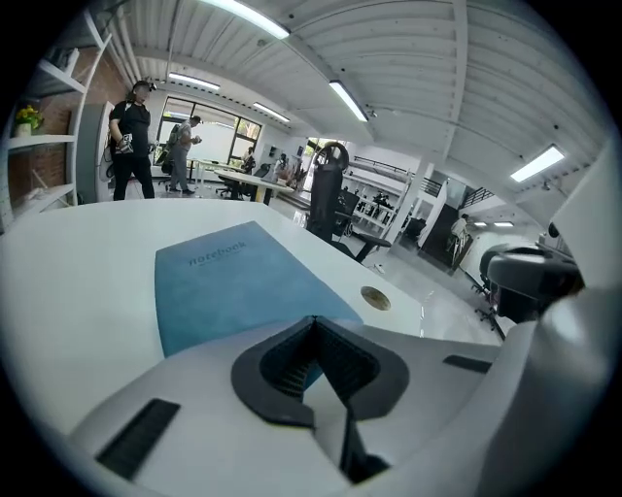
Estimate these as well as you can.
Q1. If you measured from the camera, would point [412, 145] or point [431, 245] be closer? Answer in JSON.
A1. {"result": "point [412, 145]"}

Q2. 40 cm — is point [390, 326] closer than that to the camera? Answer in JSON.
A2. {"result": true}

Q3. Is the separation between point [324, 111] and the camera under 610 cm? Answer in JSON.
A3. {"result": true}

